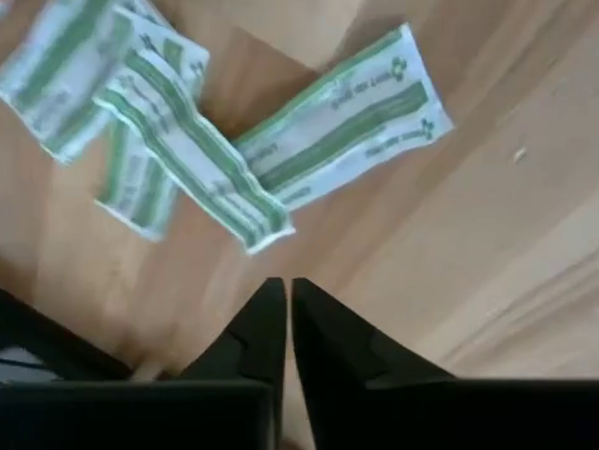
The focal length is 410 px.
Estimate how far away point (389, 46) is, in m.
0.118
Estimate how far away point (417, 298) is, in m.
0.159
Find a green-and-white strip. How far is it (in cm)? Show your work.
Position in the image: (146, 96)
Opposite edges: (120, 70), (282, 235)
Size in pixels = √((282 − 120)² + (235 − 70)²) = 231 px
Actual size ≈ 8.5 cm
Depth = focal length × actual size ÷ size in pixels = 410 × 8.5 ÷ 231 = 15.1 cm
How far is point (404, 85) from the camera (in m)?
0.121
